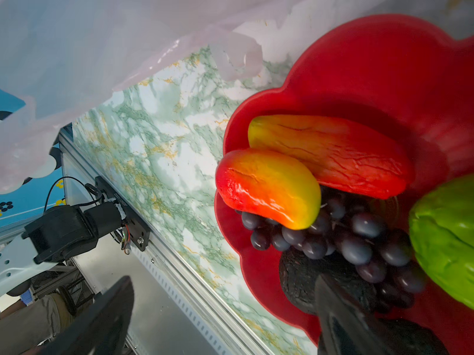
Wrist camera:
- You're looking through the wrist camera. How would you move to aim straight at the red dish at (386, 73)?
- Right: 10.7 cm / up: 8.5 cm
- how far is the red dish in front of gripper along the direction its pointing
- Around 8.1 cm
